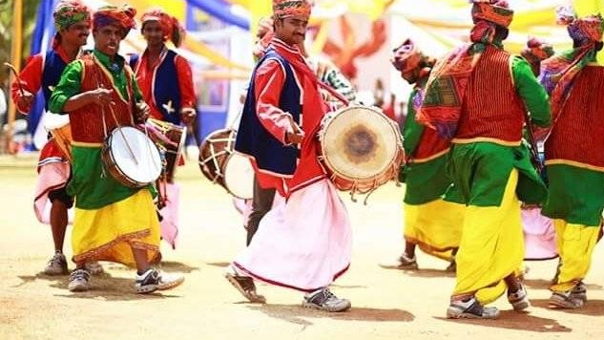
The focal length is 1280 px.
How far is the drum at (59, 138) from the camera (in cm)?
853.9
